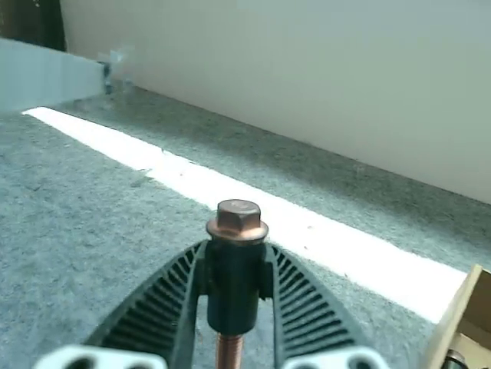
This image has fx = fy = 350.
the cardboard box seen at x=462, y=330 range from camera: 10.2 in
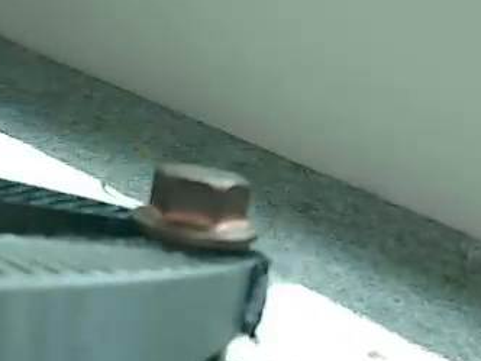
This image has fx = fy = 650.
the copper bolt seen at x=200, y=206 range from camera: 4.1 in
